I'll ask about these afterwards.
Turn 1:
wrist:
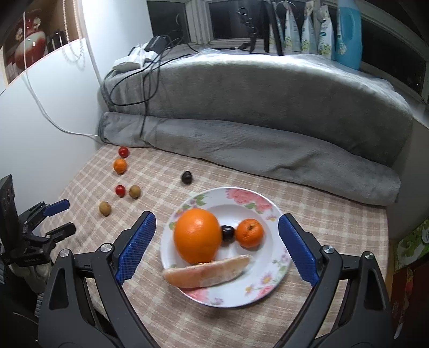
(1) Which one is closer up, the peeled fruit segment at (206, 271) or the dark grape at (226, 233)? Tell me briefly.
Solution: Closer: the peeled fruit segment
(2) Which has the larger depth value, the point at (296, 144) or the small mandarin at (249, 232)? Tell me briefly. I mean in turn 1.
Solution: The point at (296, 144), by depth.
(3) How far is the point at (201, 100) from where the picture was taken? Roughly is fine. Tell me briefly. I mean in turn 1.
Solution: It's 0.32 m away.
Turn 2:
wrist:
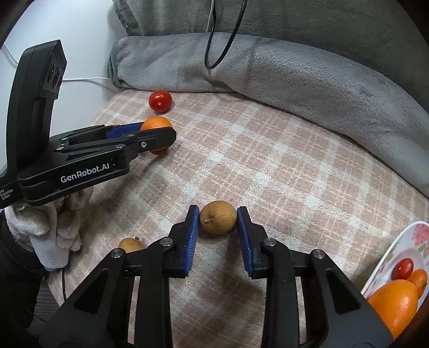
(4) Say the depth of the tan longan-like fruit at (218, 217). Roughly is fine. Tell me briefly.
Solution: Roughly 0.11 m.
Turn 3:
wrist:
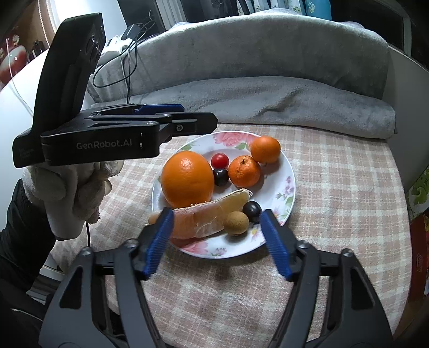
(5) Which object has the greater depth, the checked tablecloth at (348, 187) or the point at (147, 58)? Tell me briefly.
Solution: The point at (147, 58) is farther.
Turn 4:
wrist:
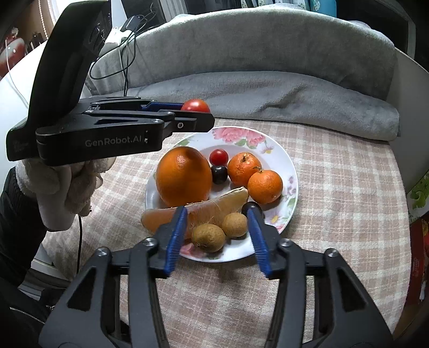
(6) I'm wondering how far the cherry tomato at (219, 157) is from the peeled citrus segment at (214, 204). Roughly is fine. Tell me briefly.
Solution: Somewhere around 0.07 m.
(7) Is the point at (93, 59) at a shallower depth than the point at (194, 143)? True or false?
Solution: true
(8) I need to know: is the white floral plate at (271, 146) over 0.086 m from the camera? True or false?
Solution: true
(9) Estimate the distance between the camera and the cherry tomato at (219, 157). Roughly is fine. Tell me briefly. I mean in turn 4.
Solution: Roughly 0.21 m from the viewpoint.
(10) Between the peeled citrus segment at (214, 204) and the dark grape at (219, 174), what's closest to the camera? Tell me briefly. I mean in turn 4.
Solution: The peeled citrus segment is nearer the lens.
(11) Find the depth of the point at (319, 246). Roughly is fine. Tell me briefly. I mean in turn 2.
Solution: It's roughly 0.10 m from the lens.
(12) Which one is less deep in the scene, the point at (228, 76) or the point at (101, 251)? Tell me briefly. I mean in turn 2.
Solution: Closer: the point at (101, 251)
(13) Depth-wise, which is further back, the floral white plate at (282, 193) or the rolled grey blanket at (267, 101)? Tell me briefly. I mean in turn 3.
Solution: The rolled grey blanket.
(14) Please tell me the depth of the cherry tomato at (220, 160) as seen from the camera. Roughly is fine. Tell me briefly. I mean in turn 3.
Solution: Roughly 0.22 m.
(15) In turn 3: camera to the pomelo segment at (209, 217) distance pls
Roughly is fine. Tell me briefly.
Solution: 0.17 m from the camera.
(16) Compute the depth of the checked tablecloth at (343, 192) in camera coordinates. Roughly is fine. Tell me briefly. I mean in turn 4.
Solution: Estimated at 0.17 m.
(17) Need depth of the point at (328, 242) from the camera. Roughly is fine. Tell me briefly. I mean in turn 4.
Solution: It's about 0.14 m away.
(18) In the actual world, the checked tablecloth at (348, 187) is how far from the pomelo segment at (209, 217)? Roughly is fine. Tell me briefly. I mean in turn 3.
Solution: Just about 0.19 m.
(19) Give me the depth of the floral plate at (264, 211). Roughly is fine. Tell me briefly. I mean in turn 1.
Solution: Depth: 0.23 m.
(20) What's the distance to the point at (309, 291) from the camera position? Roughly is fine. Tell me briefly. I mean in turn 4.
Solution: Approximately 0.11 m.
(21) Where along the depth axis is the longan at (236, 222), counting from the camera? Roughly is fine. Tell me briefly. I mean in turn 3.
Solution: Its depth is about 0.15 m.
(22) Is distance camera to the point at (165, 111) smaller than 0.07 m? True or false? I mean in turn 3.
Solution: false
